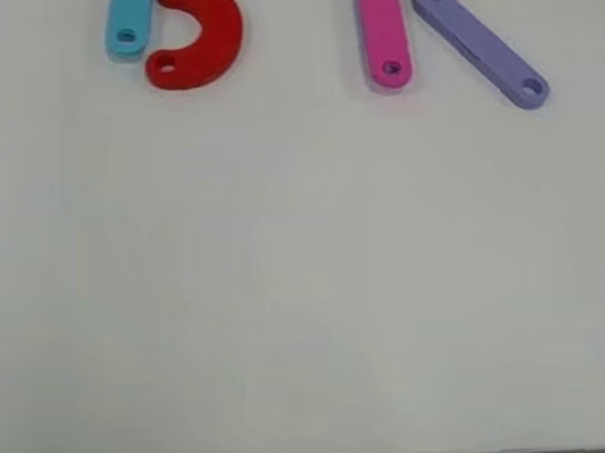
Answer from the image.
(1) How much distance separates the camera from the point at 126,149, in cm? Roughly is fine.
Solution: About 37 centimeters.
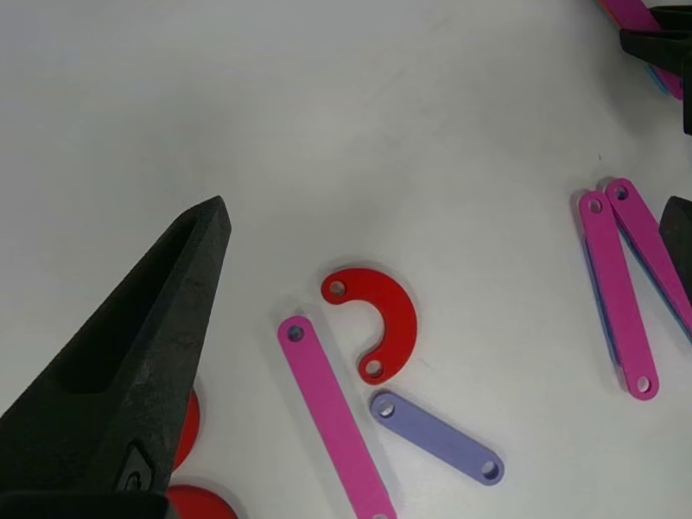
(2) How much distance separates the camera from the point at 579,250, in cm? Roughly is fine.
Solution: About 34 centimeters.
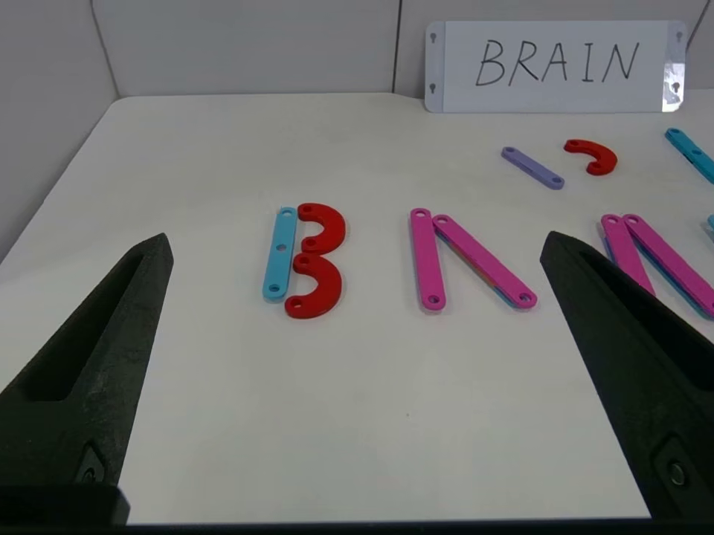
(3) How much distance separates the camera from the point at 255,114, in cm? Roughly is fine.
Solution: About 61 centimeters.
